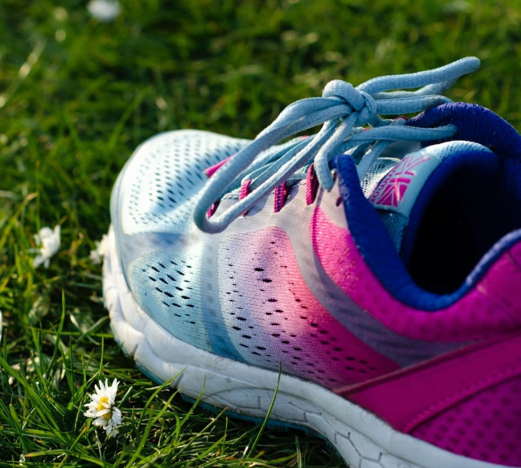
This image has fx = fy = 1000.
| more distant: the lace knot at 353,100 or the point at 79,169 | The point at 79,169 |
| distance camera to the point at 246,155 | 41 cm |
| camera depth of the pink mesh panel at 286,314 | 42 cm |
| viewer distance to the point at 347,285 | 39 cm |
